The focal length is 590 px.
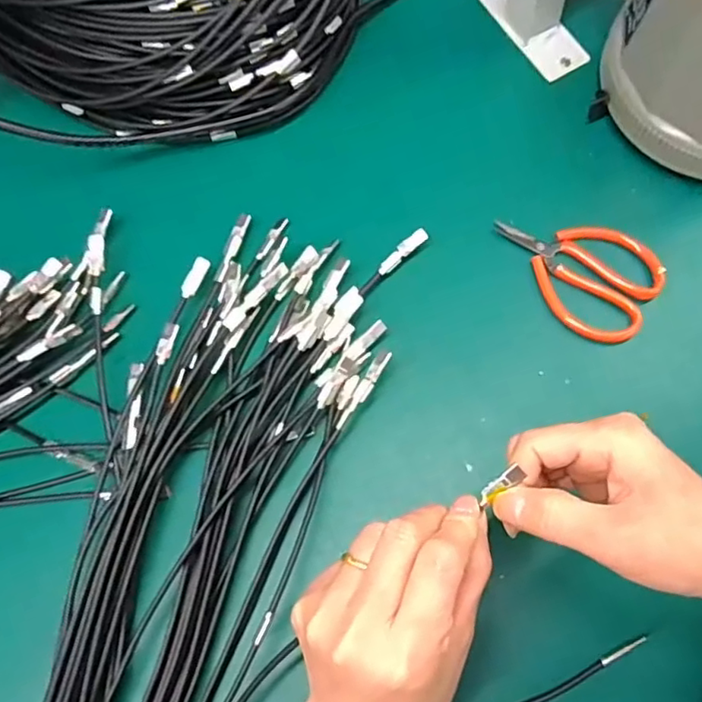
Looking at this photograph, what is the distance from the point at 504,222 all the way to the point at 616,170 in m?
0.088

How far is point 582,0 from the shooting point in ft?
1.422

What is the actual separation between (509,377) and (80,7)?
0.346 metres

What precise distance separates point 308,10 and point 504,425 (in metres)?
0.298

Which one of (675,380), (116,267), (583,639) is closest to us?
(583,639)

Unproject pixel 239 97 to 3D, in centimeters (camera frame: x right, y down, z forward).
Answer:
(-7.1, -16.8, 44.0)

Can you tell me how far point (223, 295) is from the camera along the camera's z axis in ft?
1.305

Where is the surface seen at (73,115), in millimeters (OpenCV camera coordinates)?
(-186, -159, 467)

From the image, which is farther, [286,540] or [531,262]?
[531,262]

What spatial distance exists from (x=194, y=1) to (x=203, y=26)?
1.3 cm

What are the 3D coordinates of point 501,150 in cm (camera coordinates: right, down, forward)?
(10.7, -13.7, 41.9)

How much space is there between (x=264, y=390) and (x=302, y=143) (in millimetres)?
184

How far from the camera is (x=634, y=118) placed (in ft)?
1.302

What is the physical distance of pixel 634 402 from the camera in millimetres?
355

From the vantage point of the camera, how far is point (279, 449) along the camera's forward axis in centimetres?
36.2

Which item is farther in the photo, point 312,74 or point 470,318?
point 312,74

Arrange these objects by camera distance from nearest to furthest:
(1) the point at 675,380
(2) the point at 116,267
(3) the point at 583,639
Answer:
(3) the point at 583,639
(1) the point at 675,380
(2) the point at 116,267

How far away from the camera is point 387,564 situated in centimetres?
21.8

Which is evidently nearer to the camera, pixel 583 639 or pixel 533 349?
pixel 583 639

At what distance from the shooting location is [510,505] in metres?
0.234

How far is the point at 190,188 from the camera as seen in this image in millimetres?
436

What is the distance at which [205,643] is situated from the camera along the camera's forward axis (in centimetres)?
33.0

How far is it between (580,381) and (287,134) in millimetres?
266
